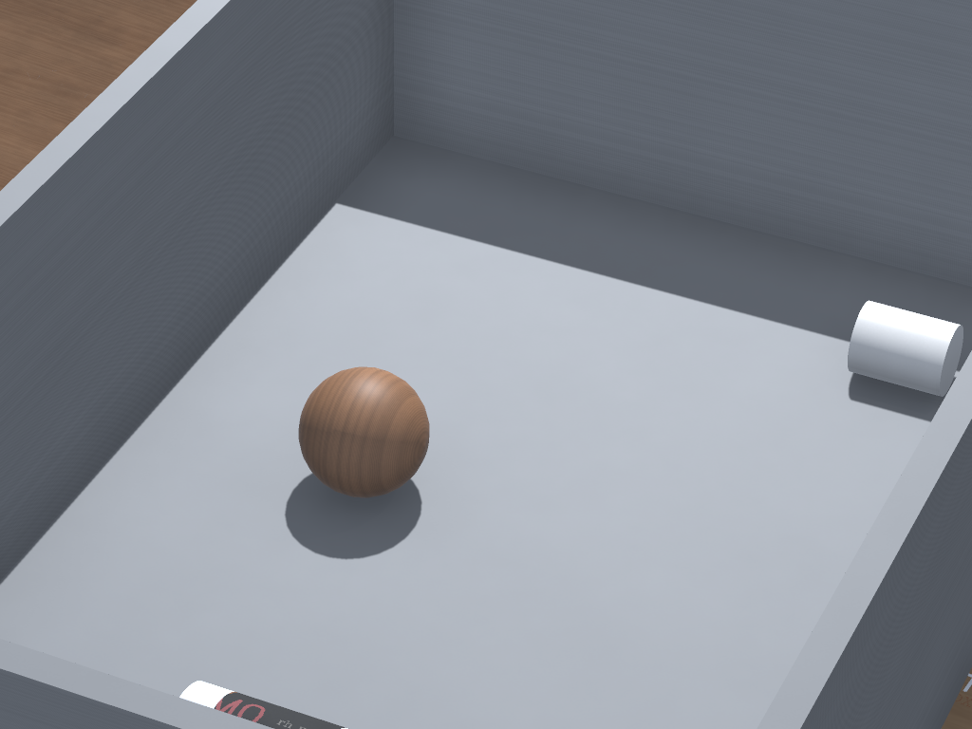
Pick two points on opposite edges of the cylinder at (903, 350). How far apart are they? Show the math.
Actual span ≈ 3.3 cm
Opposite edges: (895, 384), (914, 312)
Apparent span = √((914 − 895)² + (384 − 312)²) = 74 px
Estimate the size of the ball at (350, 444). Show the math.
Actual span ≈ 5.6 cm
Opposite edges: (317, 478), (409, 386)
Apparent span = √((409 − 317)² + (478 − 386)²) = 130 px
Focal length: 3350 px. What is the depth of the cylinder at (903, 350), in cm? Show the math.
Depth = focal length × actual span ÷ apparent span = 3350 × 3.3 ÷ 74 = 149.4 cm
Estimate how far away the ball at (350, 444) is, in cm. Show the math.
Depth = focal length × actual span ÷ apparent span = 3350 × 5.6 ÷ 130 = 144.3 cm
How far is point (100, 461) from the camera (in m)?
1.471
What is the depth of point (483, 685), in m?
1.363
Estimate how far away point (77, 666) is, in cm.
111.9
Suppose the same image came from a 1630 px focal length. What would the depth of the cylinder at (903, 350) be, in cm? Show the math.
Depth = focal length × actual span ÷ apparent span = 1630 × 3.3 ÷ 74 = 72.7 cm
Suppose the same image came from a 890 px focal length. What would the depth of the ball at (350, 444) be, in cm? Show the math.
Depth = focal length × actual span ÷ apparent span = 890 × 5.6 ÷ 130 = 38.3 cm
